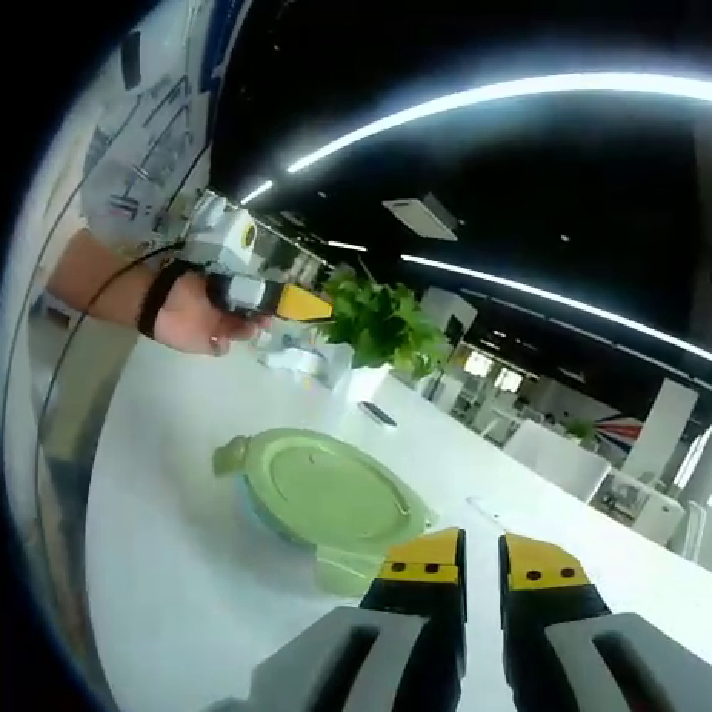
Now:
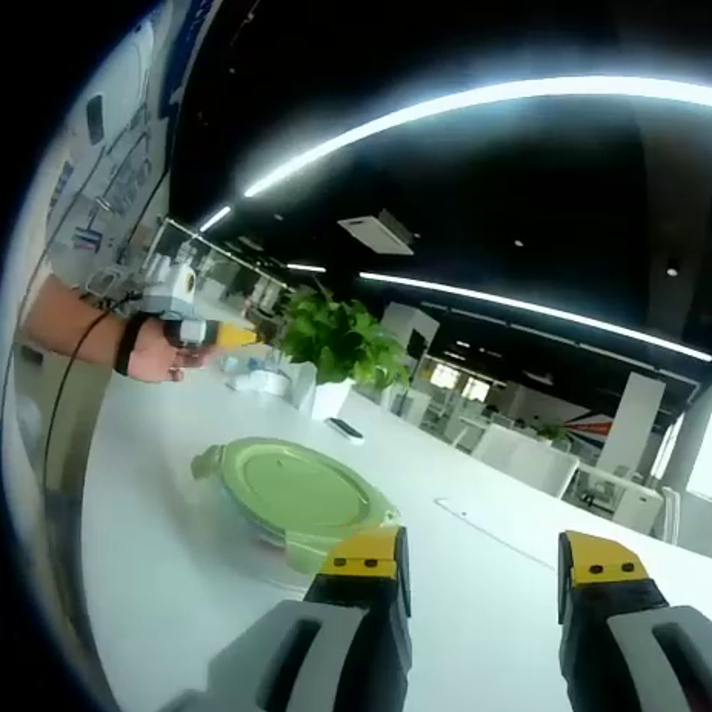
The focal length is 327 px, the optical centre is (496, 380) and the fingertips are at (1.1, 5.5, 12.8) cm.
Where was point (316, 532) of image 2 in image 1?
[347, 545]
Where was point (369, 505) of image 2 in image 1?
[409, 515]
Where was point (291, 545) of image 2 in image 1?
[319, 559]
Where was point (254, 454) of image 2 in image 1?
[284, 448]
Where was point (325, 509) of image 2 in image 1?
[358, 517]
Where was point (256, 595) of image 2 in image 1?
[282, 608]
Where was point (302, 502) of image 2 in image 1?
[333, 507]
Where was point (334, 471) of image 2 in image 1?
[370, 471]
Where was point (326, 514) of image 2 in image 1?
[359, 523]
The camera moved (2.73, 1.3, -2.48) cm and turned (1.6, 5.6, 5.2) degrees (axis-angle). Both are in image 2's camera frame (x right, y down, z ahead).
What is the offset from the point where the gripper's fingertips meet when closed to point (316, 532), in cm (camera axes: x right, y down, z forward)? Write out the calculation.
Match in image 1: (347, 545)
Lens distortion: significant, but it mostly cancels in the depth
With the camera's turn undone = (347, 545) rotated by (-1.6, -5.6, -5.2) degrees = (321, 581)
Disparity in y = 581 - 532 = 49 px
Pixels from centre = 581 - 380 = 201 px
Depth = (focal length * move down - pixels from centre * move ahead) / disparity = (327 * 1.3 - 201 * (-2.48)) / 49 = (425.1 - (-498.48)) / 49 = 923.58 / 49 = 18.8 cm
Right of the camera ~ -12.8 cm
Down from the camera ~ 10.8 cm
From the fingertips = (right, down, depth) - fingertips = (-12.8, 10.8, 18.8) - (1.1, 5.5, 12.8) = (-13.9, 5.3, 6.0) cm
Would closing now pinch that exact spot? no
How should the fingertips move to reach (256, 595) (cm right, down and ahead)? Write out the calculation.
Match in image 1: (282, 608)
Lens distortion: too large to triangulate
Depth by eye ~ 15.2 cm
Right of the camera ~ -18.0 cm
Down from the camera ~ 16.1 cm
From the fingertips = (right, down, depth) - fingertips = (-18.0, 16.1, 15.2) - (1.1, 5.5, 12.8) = (-19.1, 10.6, 2.4) cm
Would closing now pinch that exact spot? no
